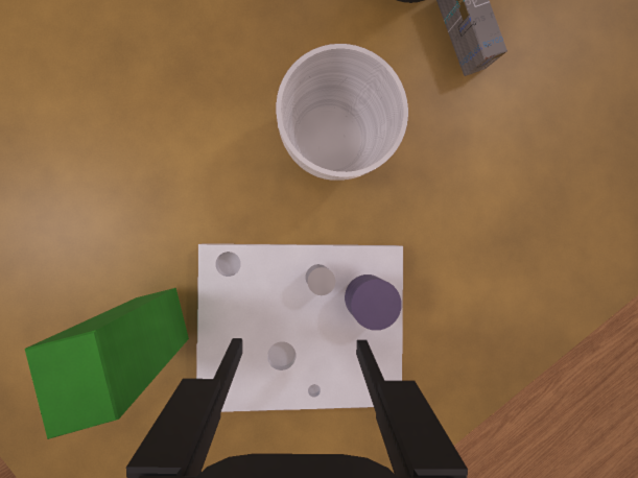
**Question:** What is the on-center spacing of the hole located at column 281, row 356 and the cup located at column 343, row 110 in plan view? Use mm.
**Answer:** 168 mm

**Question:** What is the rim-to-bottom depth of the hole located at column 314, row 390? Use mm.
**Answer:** 5 mm

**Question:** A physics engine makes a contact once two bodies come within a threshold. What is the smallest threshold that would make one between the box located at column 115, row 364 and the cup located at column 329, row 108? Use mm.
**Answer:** 124 mm

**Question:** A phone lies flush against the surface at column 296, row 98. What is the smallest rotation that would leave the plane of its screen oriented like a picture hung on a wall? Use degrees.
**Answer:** 14°

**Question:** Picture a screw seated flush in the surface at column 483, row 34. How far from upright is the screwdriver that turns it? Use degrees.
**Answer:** 1°

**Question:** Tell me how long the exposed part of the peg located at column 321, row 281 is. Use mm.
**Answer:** 19 mm

